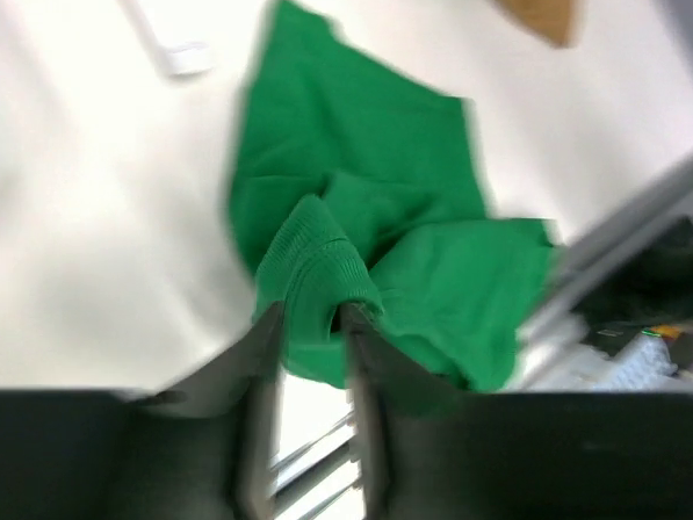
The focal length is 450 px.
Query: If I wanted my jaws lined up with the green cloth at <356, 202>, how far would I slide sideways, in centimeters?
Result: Right 2.6 cm.
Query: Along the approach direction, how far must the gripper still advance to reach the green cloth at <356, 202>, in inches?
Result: 6.6 in.
